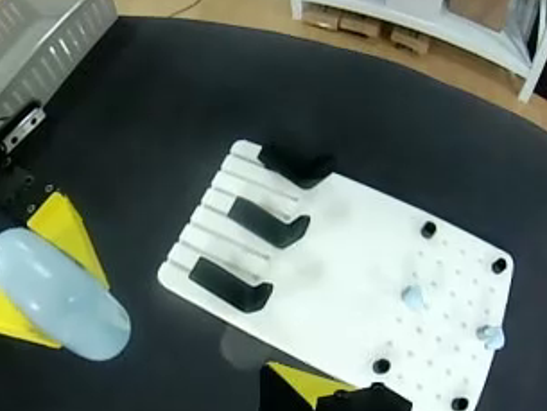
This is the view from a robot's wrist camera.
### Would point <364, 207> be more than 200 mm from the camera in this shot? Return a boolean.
True

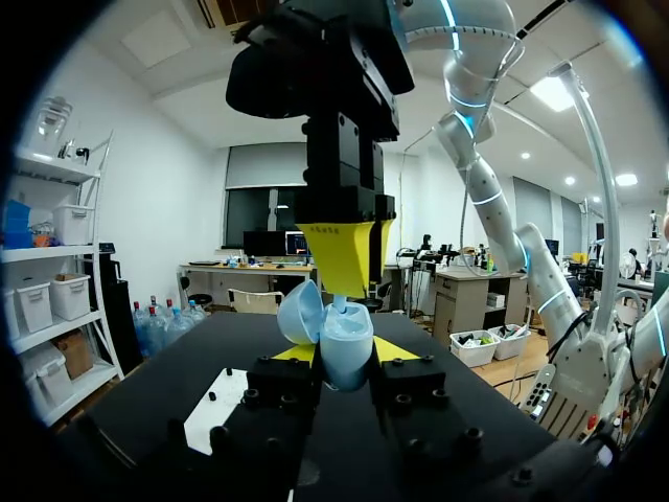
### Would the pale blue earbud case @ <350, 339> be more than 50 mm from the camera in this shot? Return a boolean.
True

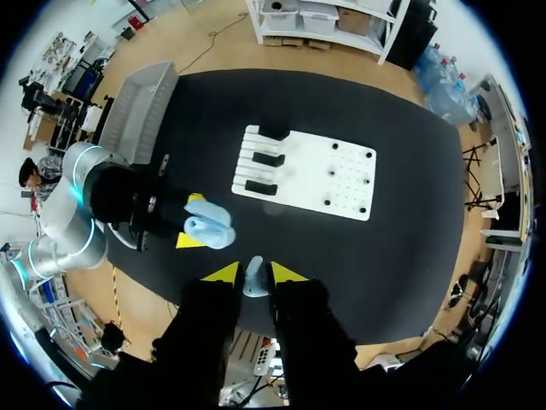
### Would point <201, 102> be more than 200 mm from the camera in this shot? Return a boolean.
True

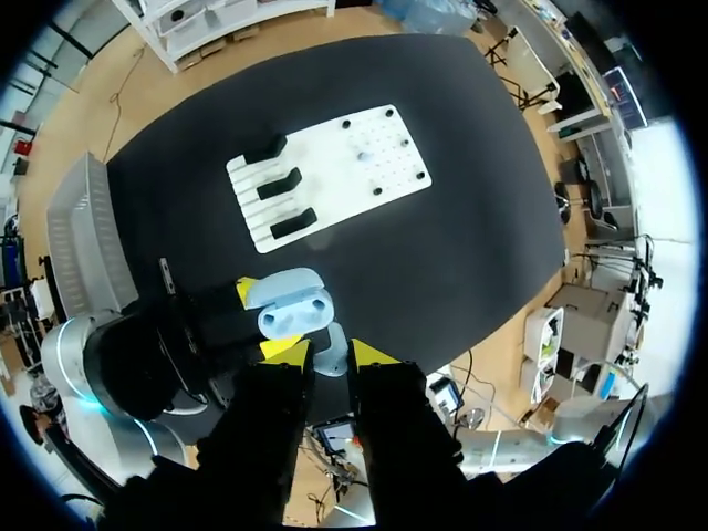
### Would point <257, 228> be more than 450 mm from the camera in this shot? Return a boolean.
False

